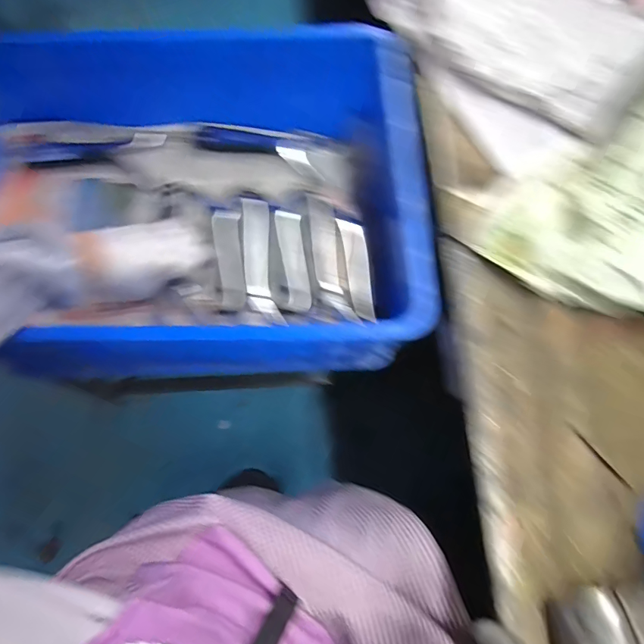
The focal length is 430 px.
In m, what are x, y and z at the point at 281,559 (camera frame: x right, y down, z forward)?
(-0.042, 0.243, 0.438)

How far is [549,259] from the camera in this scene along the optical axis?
0.405 meters

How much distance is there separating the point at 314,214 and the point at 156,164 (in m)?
0.243

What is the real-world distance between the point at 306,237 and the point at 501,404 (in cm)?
29.9

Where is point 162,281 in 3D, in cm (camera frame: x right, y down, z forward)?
(-17.2, -4.4, 46.2)

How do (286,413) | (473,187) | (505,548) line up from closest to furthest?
(505,548) → (473,187) → (286,413)

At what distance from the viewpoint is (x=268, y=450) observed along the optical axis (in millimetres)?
1131

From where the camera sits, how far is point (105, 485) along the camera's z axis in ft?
3.342

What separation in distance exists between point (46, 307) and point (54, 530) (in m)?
0.863

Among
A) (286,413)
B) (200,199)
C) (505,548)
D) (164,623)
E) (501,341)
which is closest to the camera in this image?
(164,623)

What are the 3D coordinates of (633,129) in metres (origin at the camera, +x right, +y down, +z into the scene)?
(0.306, -0.188, 0.419)

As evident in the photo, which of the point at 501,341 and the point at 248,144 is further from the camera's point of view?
the point at 248,144

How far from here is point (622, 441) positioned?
0.386 meters

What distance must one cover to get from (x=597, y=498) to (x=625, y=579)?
6.1 cm

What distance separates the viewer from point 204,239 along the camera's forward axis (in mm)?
502

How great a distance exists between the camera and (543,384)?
39.6 centimetres

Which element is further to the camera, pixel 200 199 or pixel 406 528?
pixel 200 199

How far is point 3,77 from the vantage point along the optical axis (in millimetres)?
518

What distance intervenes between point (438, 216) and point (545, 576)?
342mm

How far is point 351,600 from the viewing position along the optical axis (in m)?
0.419

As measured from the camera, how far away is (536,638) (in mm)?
344

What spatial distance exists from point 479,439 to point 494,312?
4.77 inches

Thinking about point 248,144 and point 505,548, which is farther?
point 248,144
